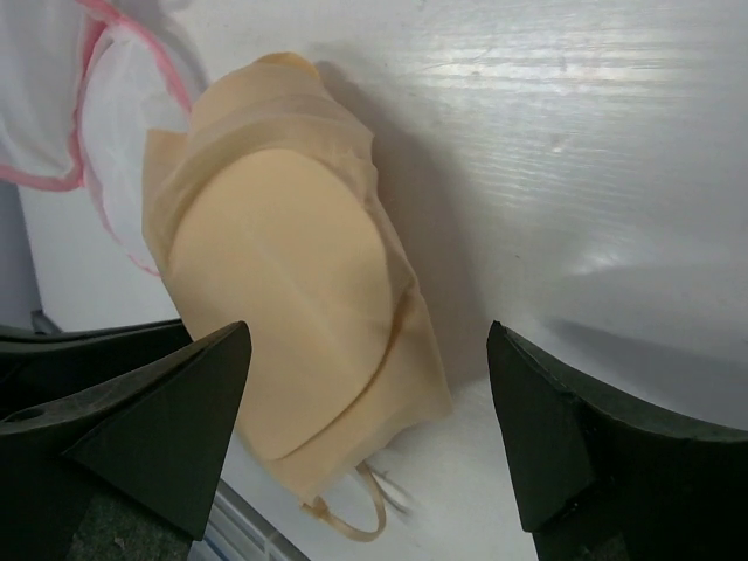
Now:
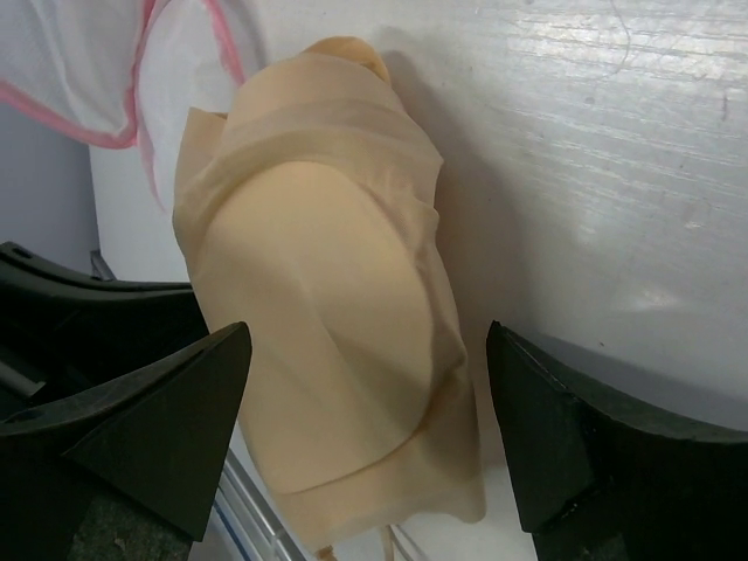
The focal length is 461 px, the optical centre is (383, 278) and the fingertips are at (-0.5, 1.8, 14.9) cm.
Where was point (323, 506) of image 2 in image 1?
[316, 454]
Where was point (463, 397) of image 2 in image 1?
[420, 311]
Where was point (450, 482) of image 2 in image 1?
[423, 385]
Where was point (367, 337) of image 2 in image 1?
[336, 280]
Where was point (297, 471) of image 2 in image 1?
[289, 429]
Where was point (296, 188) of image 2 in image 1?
[259, 172]
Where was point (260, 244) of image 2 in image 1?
[231, 229]
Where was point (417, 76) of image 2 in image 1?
[344, 77]
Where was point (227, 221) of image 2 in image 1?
[197, 216]
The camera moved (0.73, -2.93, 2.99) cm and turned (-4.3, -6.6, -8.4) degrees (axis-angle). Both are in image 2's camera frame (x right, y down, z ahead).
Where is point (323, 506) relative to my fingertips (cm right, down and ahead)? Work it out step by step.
Match in image 1: (316, 454)
Lens distortion: small
With the camera's turn undone = (316, 454) rotated by (4.3, 6.6, 8.4) degrees = (349, 406)
Parallax in y = 406 − 506 = -100 px
Pixels from centre = 406 − 278 = 128 px
Depth = (focal length × move down − pixels from centre × move ahead) / parallax = (461 × (-2.93) − 128 × 2.99) / (-100) = (-1350.73 − 382.72) / (-100) = -1733.45 / (-100) = 17.3 cm
Right of the camera ≈ -2.3 cm
Down from the camera ≈ 8.7 cm
From the fingertips = (right, down, depth) − fingertips = (-2.3, 8.7, 17.3) − (-0.5, 1.8, 14.9) = (-1.8, 6.9, 2.4) cm
Between the fingers? no
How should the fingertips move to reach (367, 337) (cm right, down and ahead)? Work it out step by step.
Match in image 1: (336, 280)
Lens distortion: small
With the camera's turn undone = (336, 280) rotated by (4.3, 6.6, 8.4) degrees = (392, 243)
Parallax in y = 243 − 337 = -94 px
Pixels from centre = 243 − 278 = -35 px
Depth = (focal length × move down − pixels from centre × move ahead) / parallax = (461 × (-2.93) − (-35) × 2.99) / (-94) = (-1350.73 − (-104.65)) / (-94) = -1246.08 / (-94) = 13.3 cm
Right of the camera = (x − centre x) × depth / focal length = (367 − 383) × 13.3 / 461 = -0.5 cm
Down from the camera = (y − centre y) × depth / focal length = (337 − 278) × 13.3 / 461 = 1.7 cm
From the fingertips = (right, down, depth) − fingertips = (-0.5, 1.7, 13.3) − (-0.5, 1.8, 14.9) = (0.0, -0.1, -1.6) cm
Between the fingers? maybe
